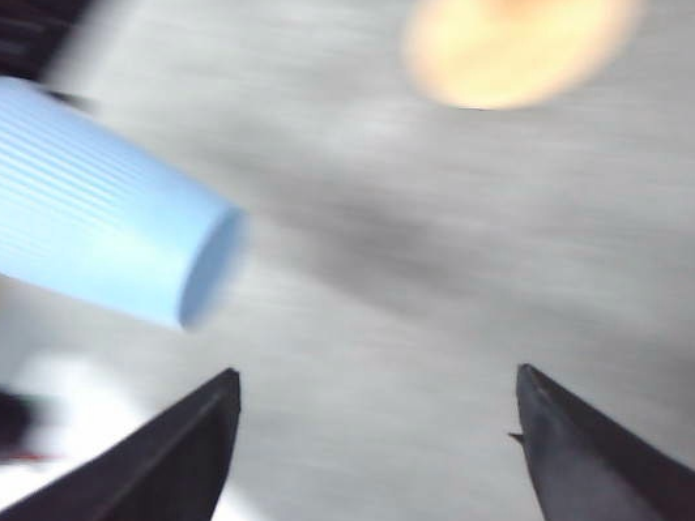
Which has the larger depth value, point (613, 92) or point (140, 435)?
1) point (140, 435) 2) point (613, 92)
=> 2)
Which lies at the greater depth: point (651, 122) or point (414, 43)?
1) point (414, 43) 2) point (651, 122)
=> 1)
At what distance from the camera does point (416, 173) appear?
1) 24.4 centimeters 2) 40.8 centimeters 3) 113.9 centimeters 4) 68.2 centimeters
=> 2)
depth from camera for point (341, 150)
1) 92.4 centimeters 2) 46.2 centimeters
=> 2)
